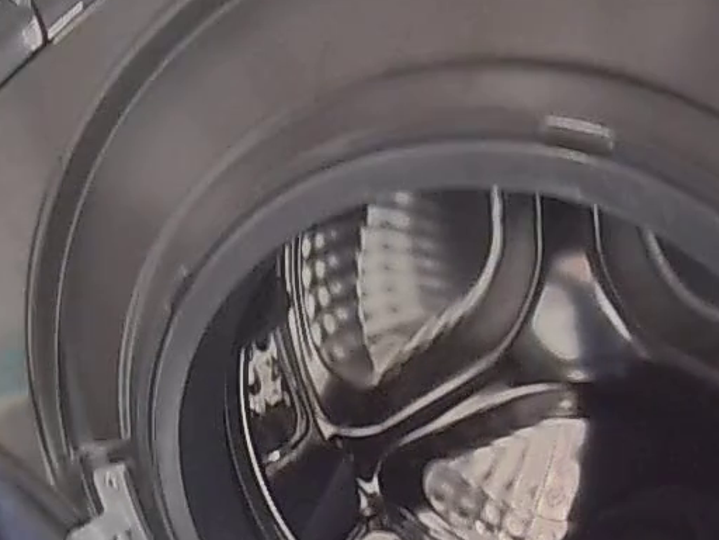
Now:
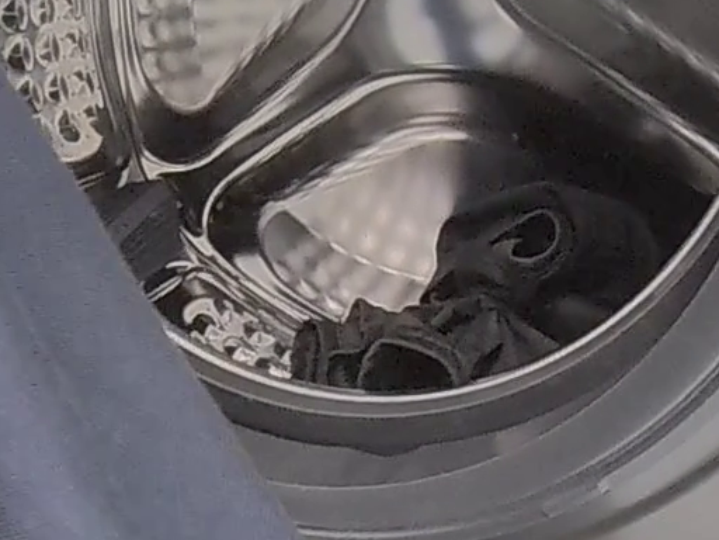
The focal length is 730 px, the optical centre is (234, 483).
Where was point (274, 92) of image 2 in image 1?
[439, 383]
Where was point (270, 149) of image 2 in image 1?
[435, 424]
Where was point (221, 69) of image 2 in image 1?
[387, 354]
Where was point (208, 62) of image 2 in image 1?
[374, 346]
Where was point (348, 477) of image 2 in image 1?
out of view
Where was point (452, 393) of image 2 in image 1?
out of view
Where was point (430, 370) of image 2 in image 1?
out of view
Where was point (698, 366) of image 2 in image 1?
out of view
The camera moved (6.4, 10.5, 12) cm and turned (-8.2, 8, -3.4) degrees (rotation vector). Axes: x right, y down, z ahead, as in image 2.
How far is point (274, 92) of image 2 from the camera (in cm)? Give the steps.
In image 1: (439, 383)
Lens distortion: too large to triangulate
Depth by eye ≈ 45.6 cm
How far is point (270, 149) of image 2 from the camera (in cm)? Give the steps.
In image 1: (435, 424)
Lens distortion: too large to triangulate
Depth by eye ≈ 48.5 cm
